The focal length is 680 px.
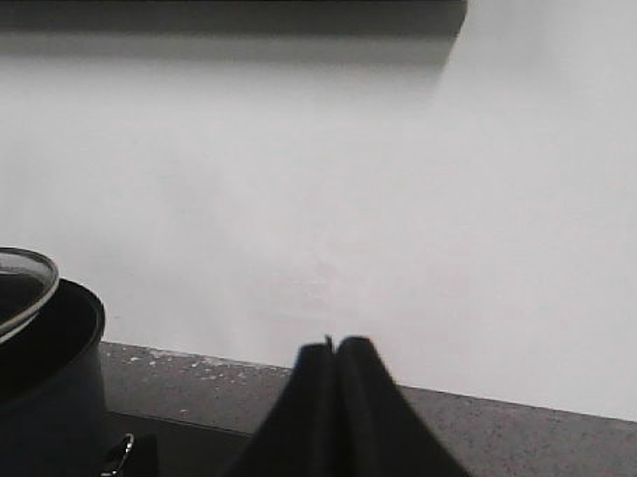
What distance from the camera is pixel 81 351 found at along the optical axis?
1.129 feet

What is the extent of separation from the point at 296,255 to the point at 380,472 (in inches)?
19.60

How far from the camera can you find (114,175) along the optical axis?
0.599 meters

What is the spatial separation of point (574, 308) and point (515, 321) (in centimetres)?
4.5

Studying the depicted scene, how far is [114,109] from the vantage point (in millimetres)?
578

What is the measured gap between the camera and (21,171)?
2.054ft

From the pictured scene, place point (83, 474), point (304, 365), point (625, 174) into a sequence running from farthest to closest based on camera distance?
1. point (625, 174)
2. point (83, 474)
3. point (304, 365)

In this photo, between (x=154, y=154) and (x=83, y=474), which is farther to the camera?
(x=154, y=154)

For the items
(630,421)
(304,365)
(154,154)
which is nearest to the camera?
(304,365)

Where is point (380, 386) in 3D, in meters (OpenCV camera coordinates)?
(0.008, 0.020, 0.095)

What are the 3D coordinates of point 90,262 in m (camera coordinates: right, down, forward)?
(-0.208, 0.021, 0.636)

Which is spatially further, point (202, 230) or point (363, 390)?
point (202, 230)

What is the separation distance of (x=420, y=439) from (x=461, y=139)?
441mm

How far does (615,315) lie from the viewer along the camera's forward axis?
1.686 feet

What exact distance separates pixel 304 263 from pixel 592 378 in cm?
24.5

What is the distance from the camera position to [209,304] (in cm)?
61.5

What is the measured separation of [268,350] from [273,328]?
0.077ft

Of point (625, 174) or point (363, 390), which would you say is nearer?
point (363, 390)

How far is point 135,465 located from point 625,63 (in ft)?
1.323

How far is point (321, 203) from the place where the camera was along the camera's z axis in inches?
21.66

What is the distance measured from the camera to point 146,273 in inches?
24.53

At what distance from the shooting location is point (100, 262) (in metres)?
0.633

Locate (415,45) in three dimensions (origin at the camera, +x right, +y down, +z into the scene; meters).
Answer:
(0.070, -0.140, 0.490)
